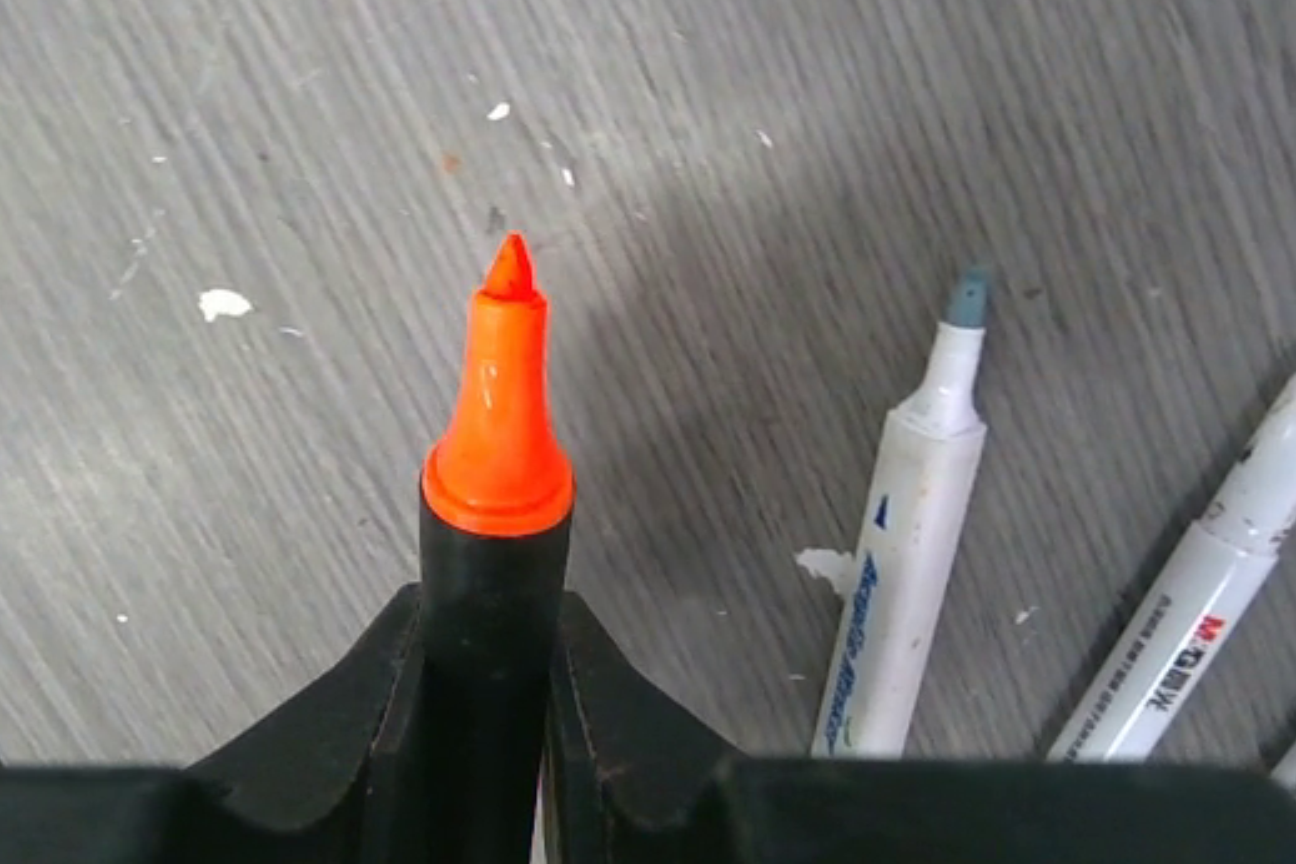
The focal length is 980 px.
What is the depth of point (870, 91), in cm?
12.3
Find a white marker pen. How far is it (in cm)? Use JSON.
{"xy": [1197, 603], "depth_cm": 12.4}
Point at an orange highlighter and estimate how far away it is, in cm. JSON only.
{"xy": [498, 478], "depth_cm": 9.8}
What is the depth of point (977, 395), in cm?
13.2
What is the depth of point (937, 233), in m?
0.126
